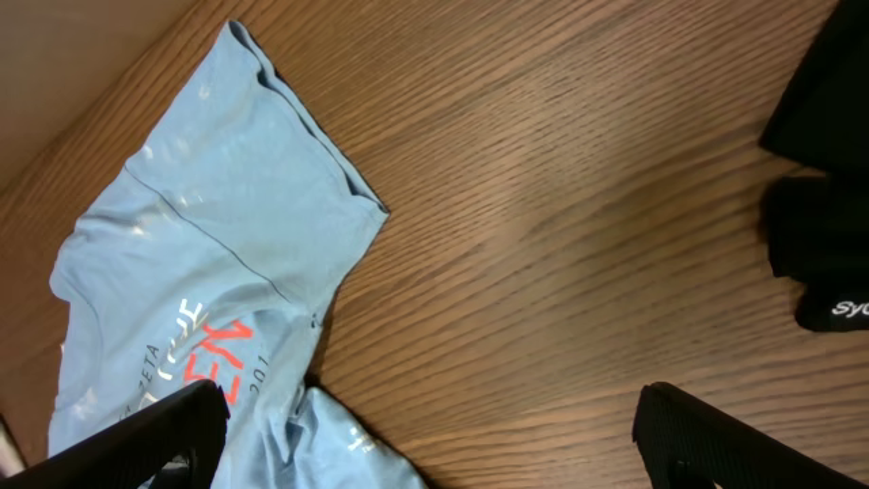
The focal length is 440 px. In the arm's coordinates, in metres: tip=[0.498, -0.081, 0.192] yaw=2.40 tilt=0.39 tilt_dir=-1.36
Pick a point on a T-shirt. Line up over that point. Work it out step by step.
T-shirt: pixel (219, 242)
Spot straight below the gripper: (533, 237)
Gap right in the image: about -0.256 m
Gap up in the image: about -0.022 m
Image right, in the arm's axes = (cos(yaw), sin(yaw)) = (cos(2.40), sin(2.40)) = (-0.737, 0.675)
Image up, in the arm's axes = (-sin(yaw), cos(yaw)) = (-0.675, -0.737)
Move = gap right * image right + gap up * image up = -0.256 * (-0.737, 0.675) + (-0.022) * (-0.675, -0.737) = (0.204, -0.157) m
Goal = tip + move = (0.498, -0.081) + (0.204, -0.157) = (0.702, -0.238) m
Length of the move = sqrt(0.204^2 + (-0.157)^2) = 0.257 m
Lined up before moving (within 0.02 m)? 0.257 >= 0.02, so no
